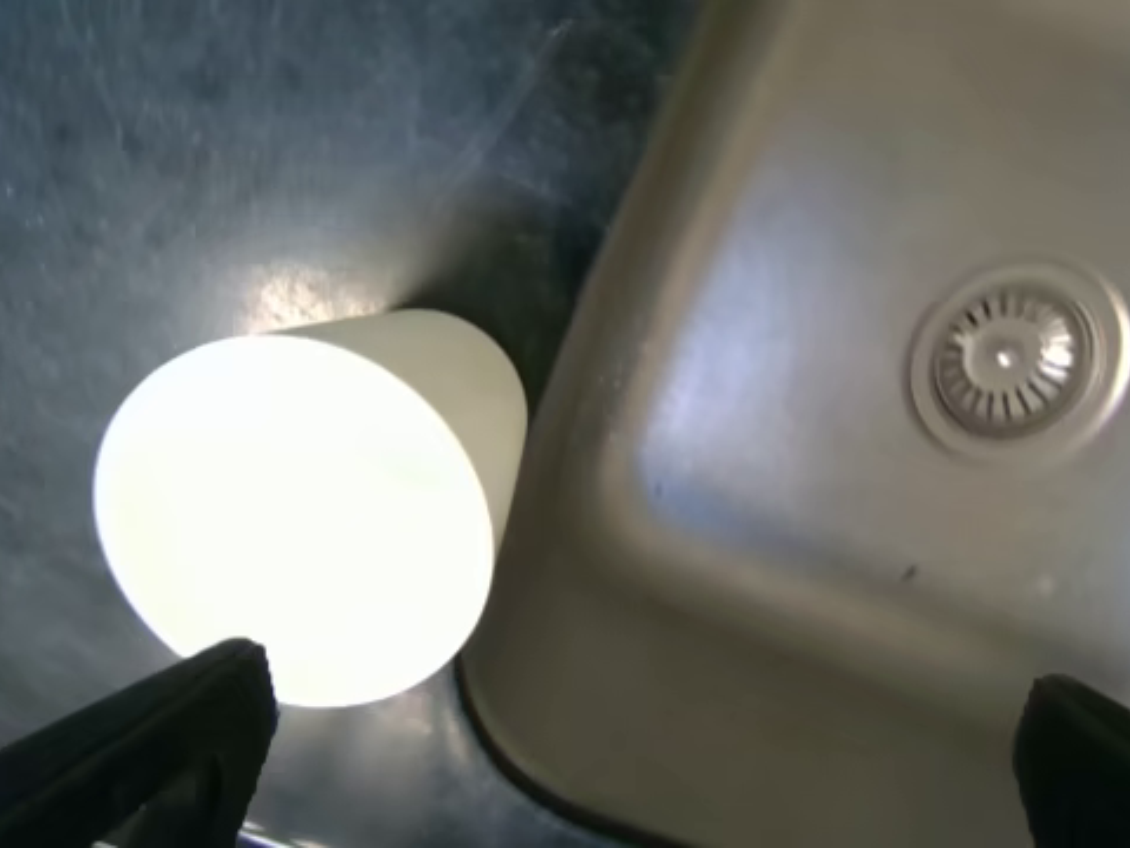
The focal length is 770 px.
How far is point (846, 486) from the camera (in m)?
0.245
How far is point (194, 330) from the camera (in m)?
0.226
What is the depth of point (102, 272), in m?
0.221
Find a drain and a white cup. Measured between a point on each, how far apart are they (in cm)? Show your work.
Drain: at (1020, 363), depth ~ 23.0 cm
White cup: at (253, 432), depth ~ 13.9 cm
Offset across the image ~ 18.5 cm
Depth offset = 23.0 - 13.9 = 9.1 cm
Distance = sqrt(offset across the image**2 + depth offset**2) = sqrt(18.5**2 + 9.1**2) = 20.6 cm
